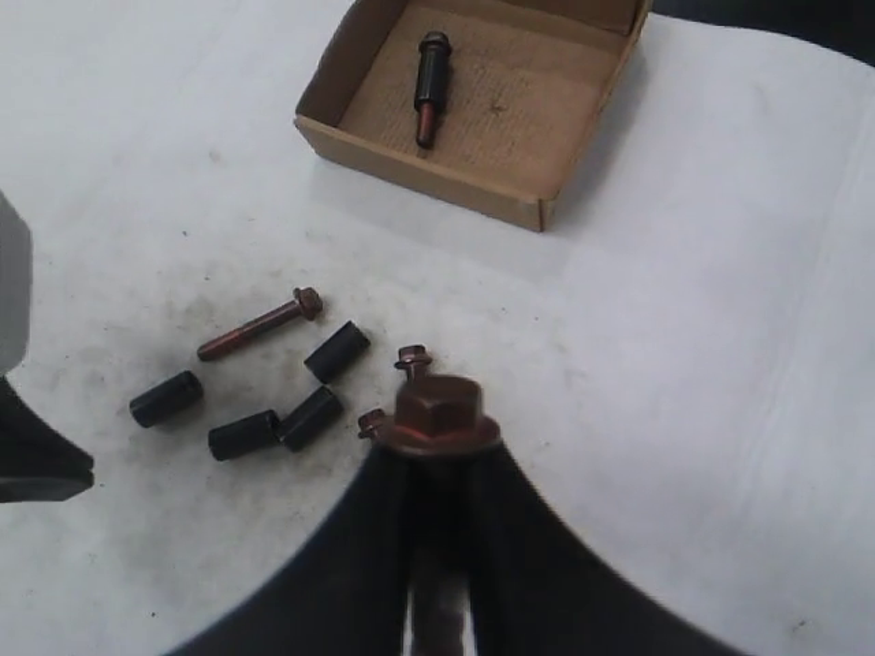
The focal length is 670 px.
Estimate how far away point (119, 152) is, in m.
0.44
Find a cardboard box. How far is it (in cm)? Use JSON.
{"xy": [536, 64], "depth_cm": 41.2}
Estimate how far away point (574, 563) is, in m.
0.08
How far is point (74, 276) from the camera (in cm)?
41.1
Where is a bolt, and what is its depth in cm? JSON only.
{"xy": [305, 306], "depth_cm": 36.6}
